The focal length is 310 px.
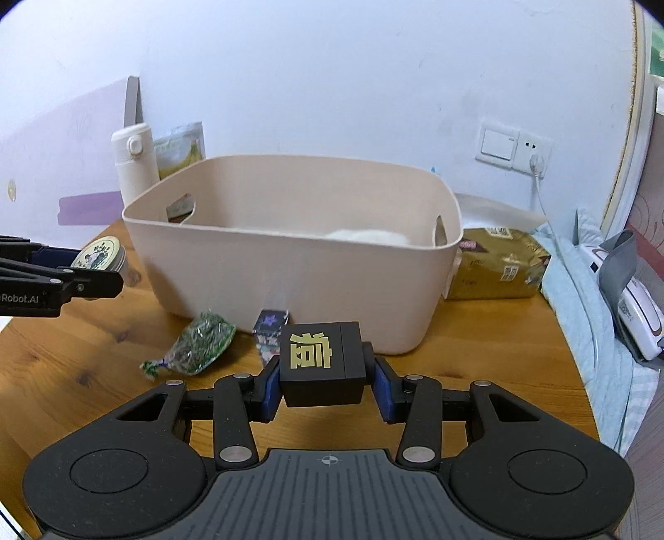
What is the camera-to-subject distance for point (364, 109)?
53.2 cm

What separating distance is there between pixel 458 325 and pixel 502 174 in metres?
0.446

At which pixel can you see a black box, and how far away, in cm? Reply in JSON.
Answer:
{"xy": [321, 363], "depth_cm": 12.5}

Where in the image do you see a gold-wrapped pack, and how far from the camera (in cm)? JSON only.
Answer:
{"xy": [498, 270], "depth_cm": 29.7}

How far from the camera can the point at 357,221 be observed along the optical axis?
38.5cm

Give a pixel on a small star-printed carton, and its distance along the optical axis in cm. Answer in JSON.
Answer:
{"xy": [269, 329], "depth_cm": 22.2}

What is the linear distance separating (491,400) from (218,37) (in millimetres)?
740

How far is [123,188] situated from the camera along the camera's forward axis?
36.0 cm

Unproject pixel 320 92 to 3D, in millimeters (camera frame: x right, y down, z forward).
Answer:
(-15, -398, 523)

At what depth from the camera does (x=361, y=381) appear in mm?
122

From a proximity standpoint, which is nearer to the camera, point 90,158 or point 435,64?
point 435,64

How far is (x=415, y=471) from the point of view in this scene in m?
0.053

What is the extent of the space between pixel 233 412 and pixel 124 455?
1.25 inches

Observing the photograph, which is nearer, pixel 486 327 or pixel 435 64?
pixel 486 327

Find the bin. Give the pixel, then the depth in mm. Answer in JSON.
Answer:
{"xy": [289, 287], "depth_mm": 219}

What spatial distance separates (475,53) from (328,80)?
0.975 feet

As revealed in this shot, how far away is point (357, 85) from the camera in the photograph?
503 mm

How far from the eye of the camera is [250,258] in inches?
8.15

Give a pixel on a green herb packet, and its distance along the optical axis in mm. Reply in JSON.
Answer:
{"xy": [198, 347], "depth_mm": 238}

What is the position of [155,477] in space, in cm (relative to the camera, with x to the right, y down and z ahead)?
(-3.3, 3.5, 4.5)

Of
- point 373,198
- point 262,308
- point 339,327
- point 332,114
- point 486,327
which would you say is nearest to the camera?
point 339,327

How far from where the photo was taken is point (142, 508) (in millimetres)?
37
